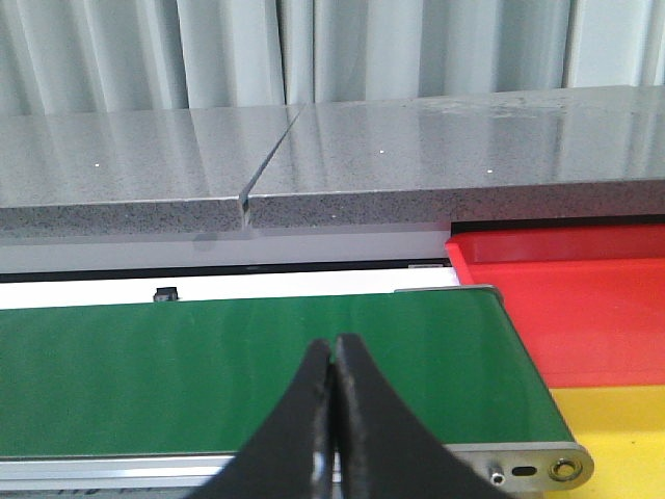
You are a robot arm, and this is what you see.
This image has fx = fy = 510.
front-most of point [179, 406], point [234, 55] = point [179, 406]
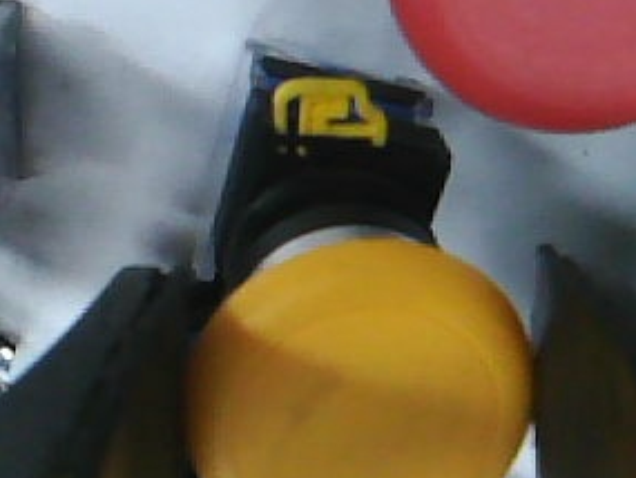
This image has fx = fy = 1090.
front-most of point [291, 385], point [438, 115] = point [291, 385]
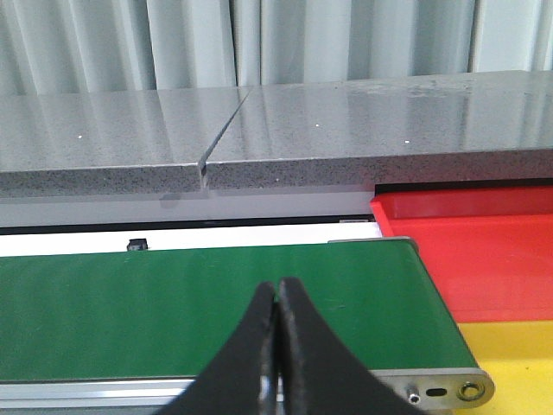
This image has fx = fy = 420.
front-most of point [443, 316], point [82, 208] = point [443, 316]
